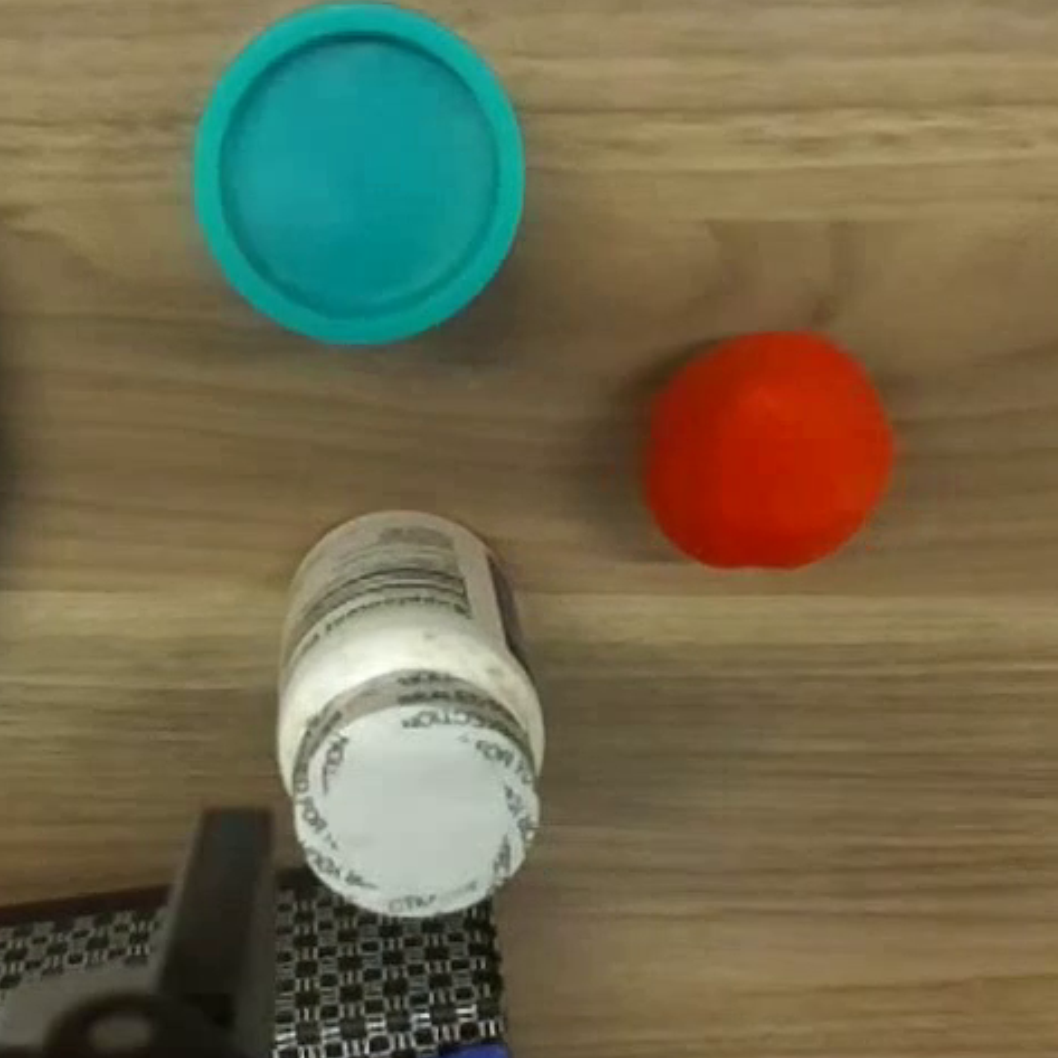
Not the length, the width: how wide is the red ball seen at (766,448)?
Approx. 1.8in.
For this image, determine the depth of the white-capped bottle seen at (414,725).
Approx. 9.9in.
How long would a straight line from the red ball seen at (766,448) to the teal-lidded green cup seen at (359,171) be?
Approx. 3.3in.
